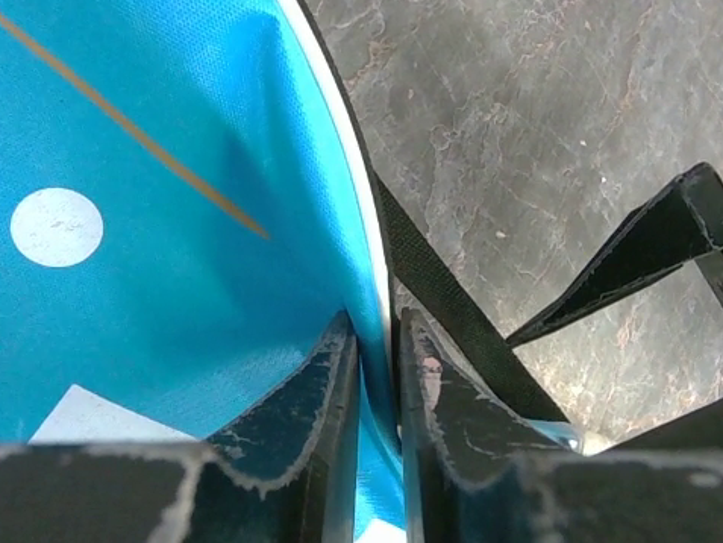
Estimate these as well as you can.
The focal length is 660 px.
Measured from the camera, the spot at pixel (138, 61) is 0.143 meters away.
The front-to-back separation from the spot at pixel (376, 373) back to the spot at pixel (657, 358) is 0.231 meters.
The estimated distance from the spot at pixel (128, 211) to the spot at pixel (376, 373) is 0.075 meters.
The spot at pixel (500, 499) sits 0.034 meters from the camera.
The estimated distance from the spot at pixel (657, 358) to the spot at pixel (138, 61) is 0.321 meters.
The spot at pixel (128, 211) lies at roughly 0.161 meters from the camera.
